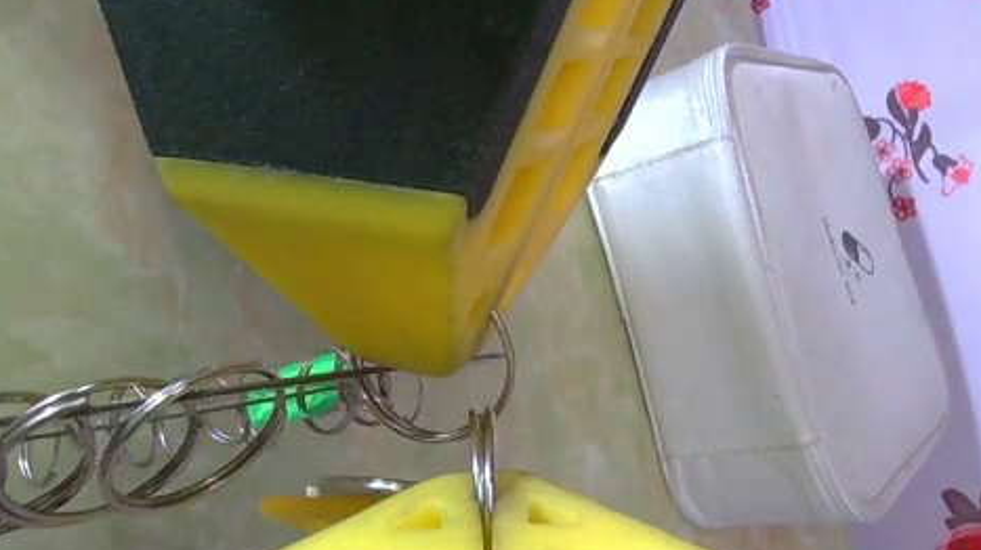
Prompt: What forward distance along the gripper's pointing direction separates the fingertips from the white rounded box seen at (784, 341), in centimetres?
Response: 26.2

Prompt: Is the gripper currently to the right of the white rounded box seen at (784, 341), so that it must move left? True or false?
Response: False

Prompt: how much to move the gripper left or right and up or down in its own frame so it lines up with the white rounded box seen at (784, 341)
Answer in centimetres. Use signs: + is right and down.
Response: [15.1, 16.0]

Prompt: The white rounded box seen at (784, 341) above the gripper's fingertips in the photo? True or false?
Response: True

